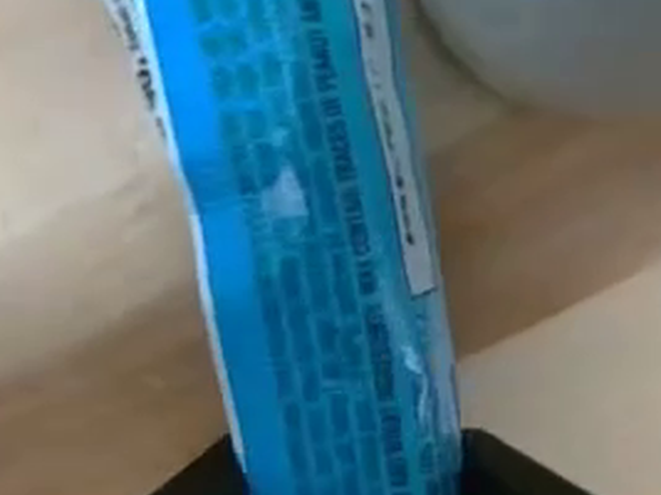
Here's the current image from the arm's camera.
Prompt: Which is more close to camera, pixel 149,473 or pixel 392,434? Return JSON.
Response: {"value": "pixel 392,434"}

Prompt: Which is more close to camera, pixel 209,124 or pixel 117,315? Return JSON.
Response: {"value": "pixel 209,124"}

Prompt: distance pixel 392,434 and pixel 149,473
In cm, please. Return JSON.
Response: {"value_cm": 4.4}

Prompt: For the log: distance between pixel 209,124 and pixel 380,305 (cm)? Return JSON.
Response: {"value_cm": 2.7}

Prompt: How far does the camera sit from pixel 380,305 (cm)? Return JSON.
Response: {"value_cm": 9.1}

